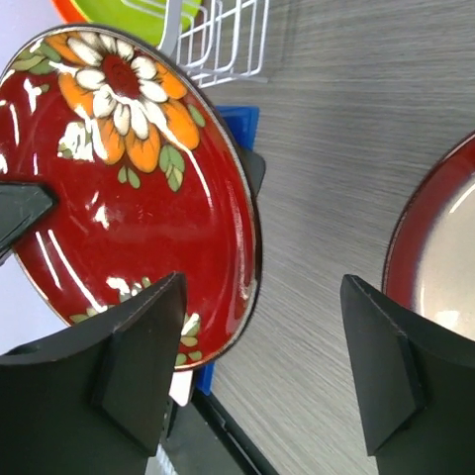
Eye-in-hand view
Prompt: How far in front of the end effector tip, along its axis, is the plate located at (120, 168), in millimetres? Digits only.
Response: 56

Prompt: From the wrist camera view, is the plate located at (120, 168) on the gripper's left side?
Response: yes

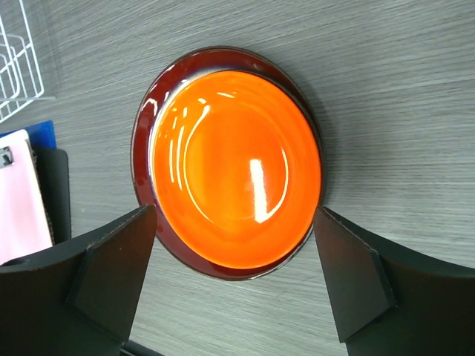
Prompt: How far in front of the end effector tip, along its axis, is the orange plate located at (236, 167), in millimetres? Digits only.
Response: 75

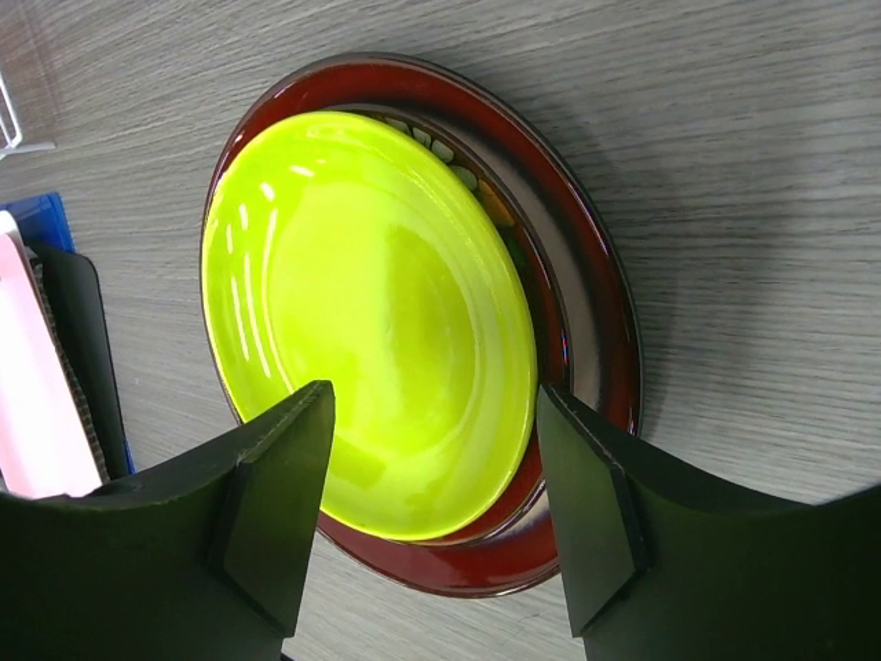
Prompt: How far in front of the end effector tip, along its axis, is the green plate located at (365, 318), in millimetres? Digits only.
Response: 40

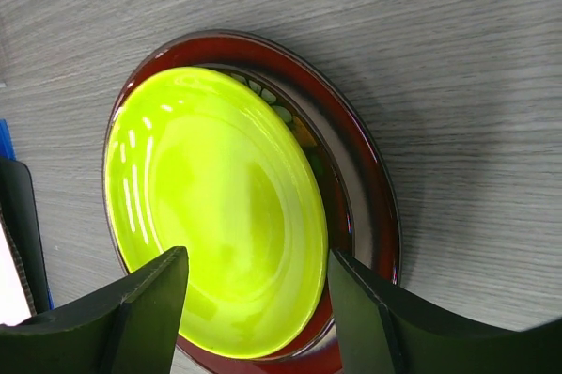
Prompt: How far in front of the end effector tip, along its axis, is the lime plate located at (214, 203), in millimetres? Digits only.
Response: 40

